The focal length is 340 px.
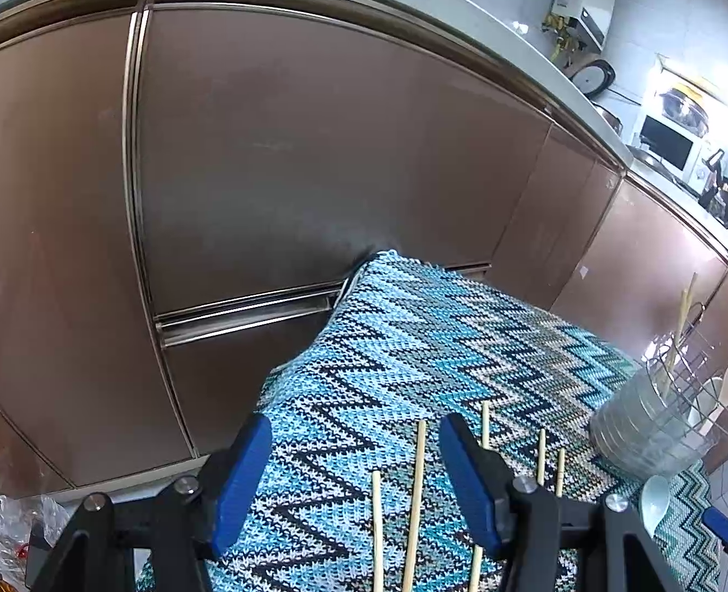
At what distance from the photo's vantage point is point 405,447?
0.743 ft

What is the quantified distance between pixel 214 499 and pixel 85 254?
0.275 metres

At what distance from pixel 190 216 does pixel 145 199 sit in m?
0.048

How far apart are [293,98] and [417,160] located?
0.563 feet

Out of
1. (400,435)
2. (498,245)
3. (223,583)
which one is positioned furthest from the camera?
(498,245)

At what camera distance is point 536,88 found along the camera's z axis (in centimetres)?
38.0

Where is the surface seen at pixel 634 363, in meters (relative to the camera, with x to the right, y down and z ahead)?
(0.434, 0.093, 0.400)

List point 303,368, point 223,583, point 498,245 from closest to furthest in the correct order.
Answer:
point 223,583
point 303,368
point 498,245

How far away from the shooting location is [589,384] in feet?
1.094

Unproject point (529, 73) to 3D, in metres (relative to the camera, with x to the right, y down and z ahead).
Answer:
(0.228, -0.314, 0.348)

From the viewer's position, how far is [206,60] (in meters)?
0.189

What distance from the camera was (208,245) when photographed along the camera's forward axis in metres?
0.300

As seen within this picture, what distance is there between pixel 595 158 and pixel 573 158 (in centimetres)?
12.7

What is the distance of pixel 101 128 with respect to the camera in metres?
0.172

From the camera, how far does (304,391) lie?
0.805 ft

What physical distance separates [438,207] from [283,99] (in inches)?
10.42

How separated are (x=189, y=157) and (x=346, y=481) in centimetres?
27.6

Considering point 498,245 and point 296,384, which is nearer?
point 296,384

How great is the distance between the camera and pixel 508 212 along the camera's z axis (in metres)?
0.548

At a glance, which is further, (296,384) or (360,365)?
(360,365)

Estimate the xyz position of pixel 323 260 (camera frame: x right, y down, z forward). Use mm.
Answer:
(-47, -43, 396)

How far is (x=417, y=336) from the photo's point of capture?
1.076 ft

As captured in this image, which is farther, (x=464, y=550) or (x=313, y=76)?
(x=313, y=76)
